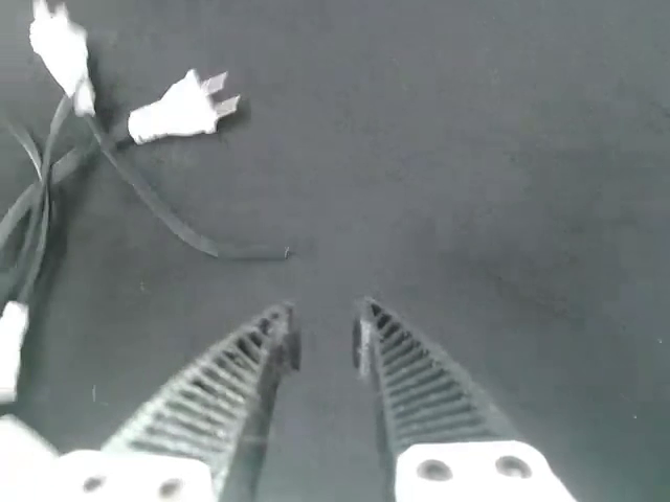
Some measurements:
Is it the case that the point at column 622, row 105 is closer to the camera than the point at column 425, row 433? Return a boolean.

False

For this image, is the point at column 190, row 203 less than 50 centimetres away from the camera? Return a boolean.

True

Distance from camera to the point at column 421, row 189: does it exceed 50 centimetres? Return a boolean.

False

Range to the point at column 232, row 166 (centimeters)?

22.6 centimetres

